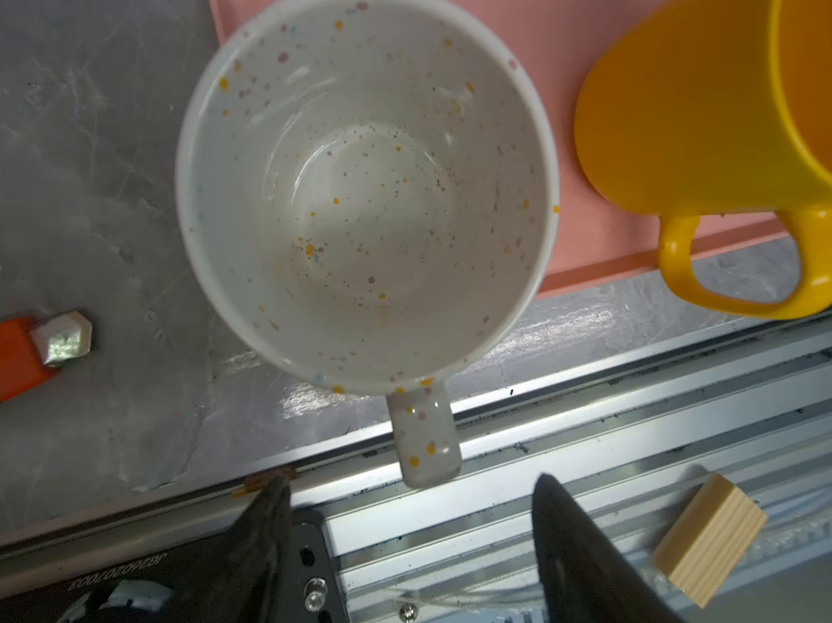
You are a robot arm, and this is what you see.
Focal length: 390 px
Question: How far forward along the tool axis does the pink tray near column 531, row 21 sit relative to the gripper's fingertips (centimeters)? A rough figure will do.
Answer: 15 cm

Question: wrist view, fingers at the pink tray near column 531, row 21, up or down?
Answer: up

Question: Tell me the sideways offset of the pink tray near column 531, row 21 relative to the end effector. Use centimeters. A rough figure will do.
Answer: 6 cm to the right

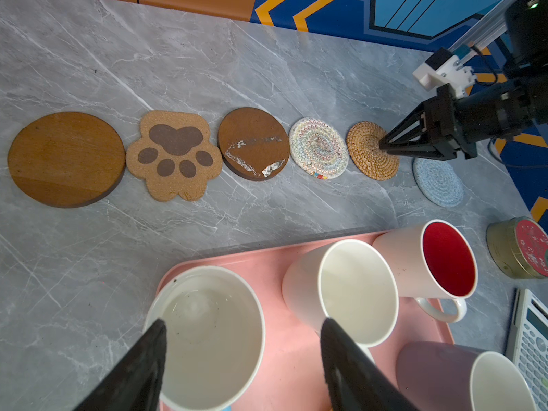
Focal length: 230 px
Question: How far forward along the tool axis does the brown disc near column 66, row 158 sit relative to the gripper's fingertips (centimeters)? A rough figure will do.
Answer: 19 cm

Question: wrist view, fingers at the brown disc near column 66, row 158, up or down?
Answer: up

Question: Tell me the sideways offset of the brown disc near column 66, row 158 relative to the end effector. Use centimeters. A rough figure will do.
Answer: 20 cm to the left

